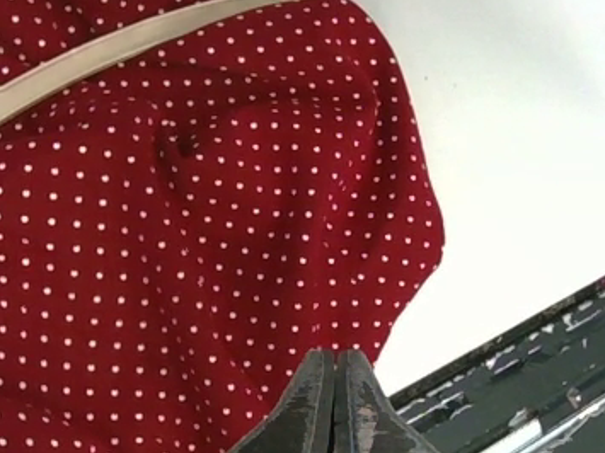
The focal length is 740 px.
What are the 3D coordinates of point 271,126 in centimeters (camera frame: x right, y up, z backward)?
(-1.6, 5.4, -40.8)

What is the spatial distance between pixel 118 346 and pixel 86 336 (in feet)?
0.054

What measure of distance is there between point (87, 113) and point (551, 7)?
0.339 meters

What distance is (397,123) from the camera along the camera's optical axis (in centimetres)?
43.6

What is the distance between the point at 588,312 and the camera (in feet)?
1.582

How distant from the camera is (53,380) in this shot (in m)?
0.357

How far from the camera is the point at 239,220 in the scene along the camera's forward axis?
399mm

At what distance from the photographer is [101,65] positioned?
16.50 inches

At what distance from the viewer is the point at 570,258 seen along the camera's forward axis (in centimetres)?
48.8

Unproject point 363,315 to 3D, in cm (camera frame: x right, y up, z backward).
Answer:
(3.5, -5.0, -40.9)

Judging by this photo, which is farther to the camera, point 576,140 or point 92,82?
point 576,140

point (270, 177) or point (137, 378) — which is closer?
point (137, 378)

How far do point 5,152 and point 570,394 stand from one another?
0.361m

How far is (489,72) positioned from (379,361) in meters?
0.216

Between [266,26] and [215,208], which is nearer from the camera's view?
[215,208]

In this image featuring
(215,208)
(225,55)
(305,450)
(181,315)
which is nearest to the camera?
(305,450)

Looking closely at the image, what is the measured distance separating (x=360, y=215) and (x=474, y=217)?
0.095 metres

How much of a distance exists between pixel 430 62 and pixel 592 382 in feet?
0.782

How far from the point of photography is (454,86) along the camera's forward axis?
49.5cm

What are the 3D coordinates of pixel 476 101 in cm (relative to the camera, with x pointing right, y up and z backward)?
(11.8, 8.4, -49.7)

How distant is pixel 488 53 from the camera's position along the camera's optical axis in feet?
1.670

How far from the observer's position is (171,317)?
0.371 meters

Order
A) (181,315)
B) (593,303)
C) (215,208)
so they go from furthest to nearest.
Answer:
1. (593,303)
2. (215,208)
3. (181,315)
